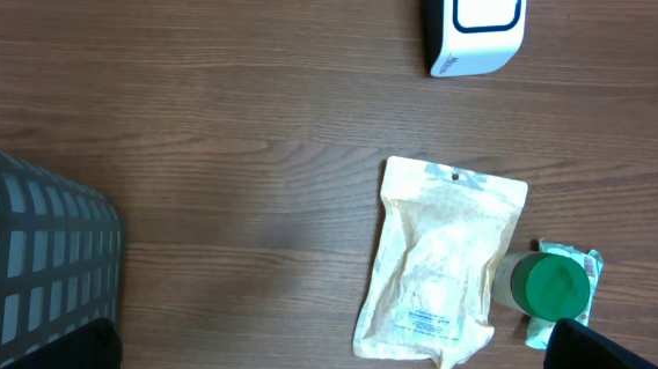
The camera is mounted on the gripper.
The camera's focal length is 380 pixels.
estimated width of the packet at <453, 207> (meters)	0.130
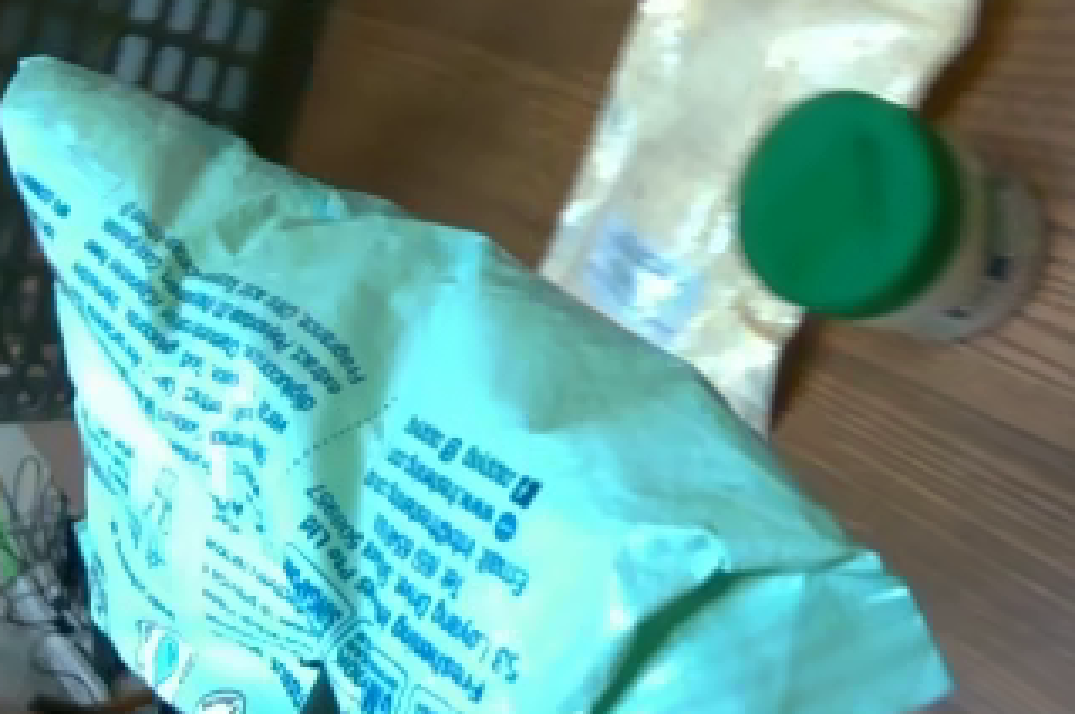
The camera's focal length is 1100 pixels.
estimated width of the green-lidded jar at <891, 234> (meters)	0.057
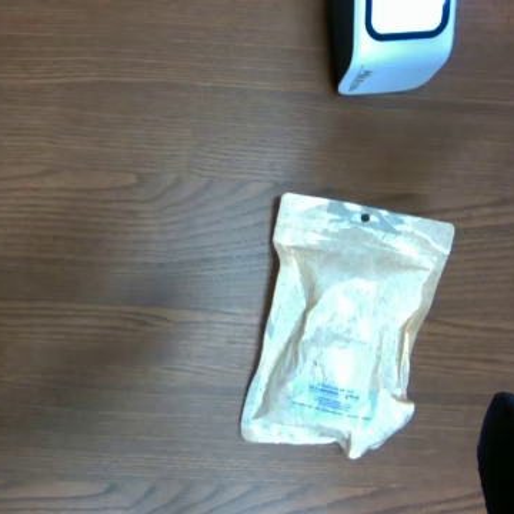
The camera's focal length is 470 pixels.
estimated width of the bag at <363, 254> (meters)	0.134
